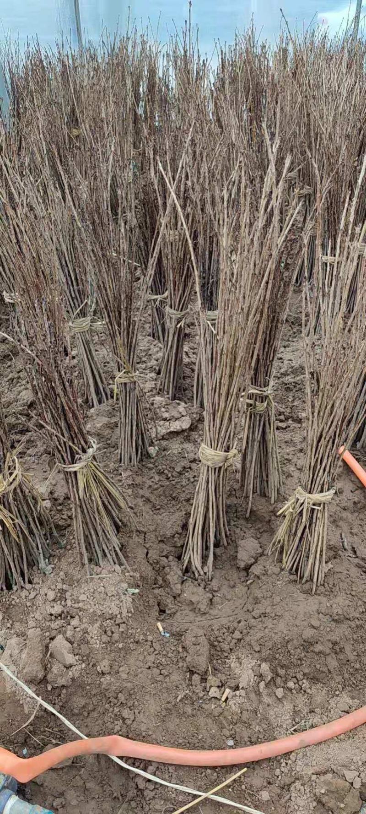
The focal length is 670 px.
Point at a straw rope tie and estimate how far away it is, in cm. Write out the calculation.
Position in the image: (306, 501)
Edge pixels: (277, 513), (334, 491)
Span in pixels = √((334 - 277)² + (513 - 491)²) = 61 px
True span ≈ 14.0 cm
Depth = focal length · true span / span in pixels = 670 · 14.0 / 61 = 153.8 cm
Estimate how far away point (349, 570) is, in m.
1.685
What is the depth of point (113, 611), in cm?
158.8
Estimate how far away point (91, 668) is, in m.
1.504
